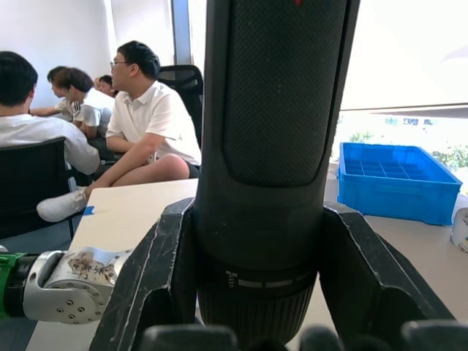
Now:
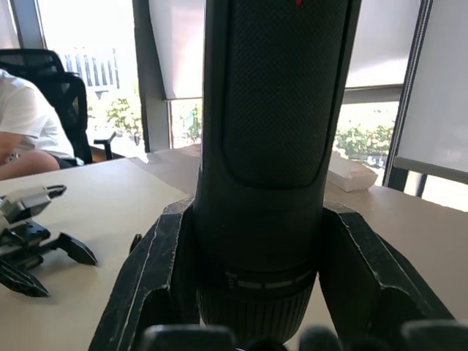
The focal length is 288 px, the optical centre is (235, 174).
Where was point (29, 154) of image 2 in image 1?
[166, 157]
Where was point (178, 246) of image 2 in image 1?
on the gripper
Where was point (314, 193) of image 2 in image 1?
on the gripper
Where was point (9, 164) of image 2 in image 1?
[150, 165]
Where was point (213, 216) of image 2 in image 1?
on the gripper
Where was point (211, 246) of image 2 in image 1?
on the gripper
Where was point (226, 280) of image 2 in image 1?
on the gripper
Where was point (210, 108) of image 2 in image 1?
on the gripper
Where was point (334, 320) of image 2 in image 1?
on the gripper
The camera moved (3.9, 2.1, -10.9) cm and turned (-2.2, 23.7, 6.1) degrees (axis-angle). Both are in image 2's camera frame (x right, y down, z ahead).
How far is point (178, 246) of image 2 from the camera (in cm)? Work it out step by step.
In image 1: it moves with the camera, so can't triangulate
Estimated depth ≈ 6.7 cm
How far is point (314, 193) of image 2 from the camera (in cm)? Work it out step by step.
In image 1: it moves with the camera, so can't triangulate
Estimated depth ≈ 7.1 cm
